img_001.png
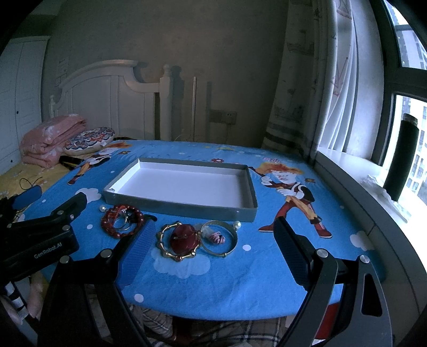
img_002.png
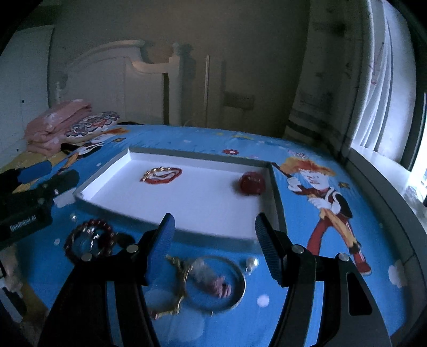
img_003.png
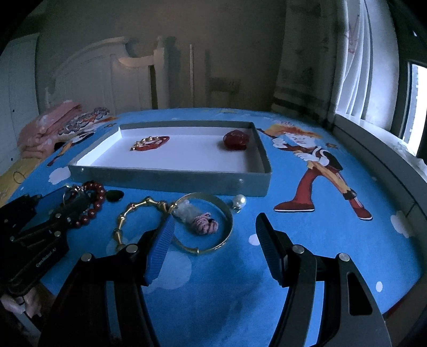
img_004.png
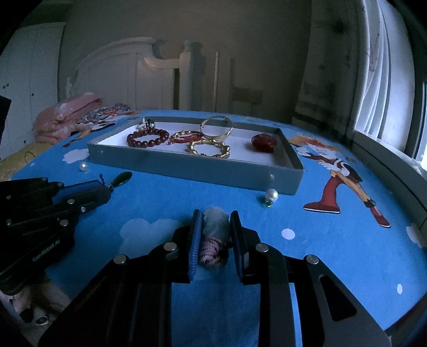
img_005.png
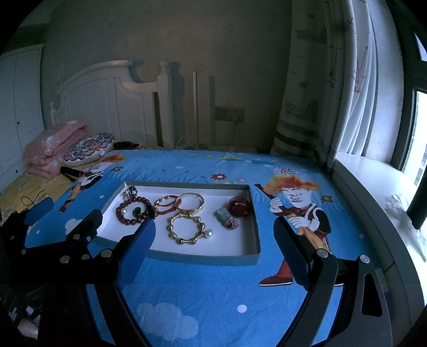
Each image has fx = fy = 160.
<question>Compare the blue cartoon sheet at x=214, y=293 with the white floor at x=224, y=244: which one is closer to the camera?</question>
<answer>The blue cartoon sheet</answer>
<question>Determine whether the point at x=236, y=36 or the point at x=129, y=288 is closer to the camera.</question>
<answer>The point at x=129, y=288</answer>
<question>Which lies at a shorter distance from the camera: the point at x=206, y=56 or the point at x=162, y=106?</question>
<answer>The point at x=206, y=56</answer>
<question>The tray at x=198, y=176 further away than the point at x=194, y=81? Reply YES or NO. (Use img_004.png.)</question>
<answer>NO</answer>
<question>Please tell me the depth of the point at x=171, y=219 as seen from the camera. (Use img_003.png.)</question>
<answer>10.8 cm</answer>
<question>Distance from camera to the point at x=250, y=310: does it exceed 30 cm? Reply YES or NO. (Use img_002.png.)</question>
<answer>NO</answer>
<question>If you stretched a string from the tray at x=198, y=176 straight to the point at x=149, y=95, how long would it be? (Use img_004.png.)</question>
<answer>108.3 cm</answer>
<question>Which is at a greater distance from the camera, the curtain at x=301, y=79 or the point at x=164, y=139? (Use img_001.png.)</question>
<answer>The point at x=164, y=139</answer>
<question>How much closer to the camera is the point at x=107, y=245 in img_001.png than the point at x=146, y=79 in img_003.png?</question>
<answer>65.9 cm</answer>
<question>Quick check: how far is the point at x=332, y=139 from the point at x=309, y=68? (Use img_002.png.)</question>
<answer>33.6 cm</answer>
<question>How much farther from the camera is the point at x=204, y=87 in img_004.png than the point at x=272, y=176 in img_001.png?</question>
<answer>48.4 cm</answer>
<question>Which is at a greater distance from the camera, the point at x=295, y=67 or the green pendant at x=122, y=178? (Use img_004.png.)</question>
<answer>The point at x=295, y=67</answer>
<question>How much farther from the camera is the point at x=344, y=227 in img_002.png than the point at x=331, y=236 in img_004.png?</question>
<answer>8.0 cm</answer>
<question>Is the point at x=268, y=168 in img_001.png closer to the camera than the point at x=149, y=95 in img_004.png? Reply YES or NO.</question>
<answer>YES</answer>
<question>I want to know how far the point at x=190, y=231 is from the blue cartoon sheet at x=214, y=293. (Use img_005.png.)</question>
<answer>12.0 cm</answer>
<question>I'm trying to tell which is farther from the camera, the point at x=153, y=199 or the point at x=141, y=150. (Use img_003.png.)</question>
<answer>The point at x=141, y=150</answer>
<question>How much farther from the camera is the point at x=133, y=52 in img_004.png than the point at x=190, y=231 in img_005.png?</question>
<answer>55.3 cm</answer>
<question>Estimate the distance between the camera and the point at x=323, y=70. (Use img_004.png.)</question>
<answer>48.4 cm</answer>
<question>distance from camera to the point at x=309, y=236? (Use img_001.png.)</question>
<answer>24.6 cm</answer>
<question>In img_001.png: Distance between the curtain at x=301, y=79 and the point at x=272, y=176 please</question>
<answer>55.7 cm</answer>
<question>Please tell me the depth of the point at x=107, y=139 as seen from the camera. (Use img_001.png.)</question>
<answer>81.5 cm</answer>
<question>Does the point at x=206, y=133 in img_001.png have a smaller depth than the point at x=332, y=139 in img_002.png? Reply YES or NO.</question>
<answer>NO</answer>
